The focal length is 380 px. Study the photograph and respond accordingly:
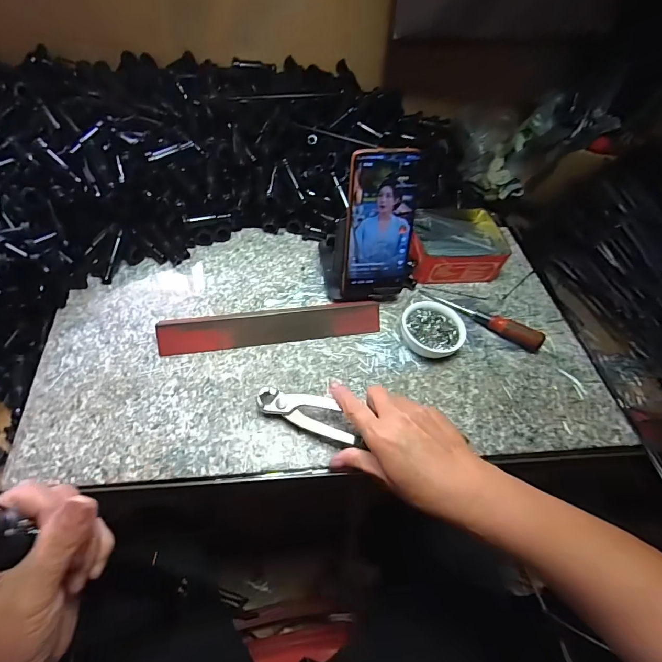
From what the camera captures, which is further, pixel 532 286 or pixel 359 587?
pixel 359 587

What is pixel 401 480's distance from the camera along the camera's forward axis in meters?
0.32

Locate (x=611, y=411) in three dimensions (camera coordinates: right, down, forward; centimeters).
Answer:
(31.1, 9.1, 47.1)

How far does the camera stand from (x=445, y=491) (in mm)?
313

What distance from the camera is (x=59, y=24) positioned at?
1.705ft

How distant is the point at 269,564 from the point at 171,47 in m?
1.06

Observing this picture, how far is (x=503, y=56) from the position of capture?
690 mm

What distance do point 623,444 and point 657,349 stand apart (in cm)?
16.3

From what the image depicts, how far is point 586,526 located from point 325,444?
0.21 metres

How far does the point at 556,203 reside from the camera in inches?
26.59

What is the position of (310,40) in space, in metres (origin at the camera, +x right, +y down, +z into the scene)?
(-0.037, -0.456, 0.602)

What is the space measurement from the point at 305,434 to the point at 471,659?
0.28 meters

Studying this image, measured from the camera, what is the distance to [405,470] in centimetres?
32.2

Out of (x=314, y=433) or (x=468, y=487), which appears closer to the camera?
(x=468, y=487)

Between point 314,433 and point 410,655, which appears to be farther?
point 410,655

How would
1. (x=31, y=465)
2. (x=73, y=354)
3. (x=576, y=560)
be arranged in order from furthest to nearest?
(x=73, y=354) → (x=31, y=465) → (x=576, y=560)

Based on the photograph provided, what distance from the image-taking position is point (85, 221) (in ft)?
1.51

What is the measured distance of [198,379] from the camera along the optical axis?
0.41m

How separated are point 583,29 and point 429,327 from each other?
21.08 inches

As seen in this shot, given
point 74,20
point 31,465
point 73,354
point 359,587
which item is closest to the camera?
point 31,465

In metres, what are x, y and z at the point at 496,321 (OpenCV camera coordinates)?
(0.200, -0.011, 0.502)

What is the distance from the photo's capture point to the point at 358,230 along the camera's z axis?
0.45 metres

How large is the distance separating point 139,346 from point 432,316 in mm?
351
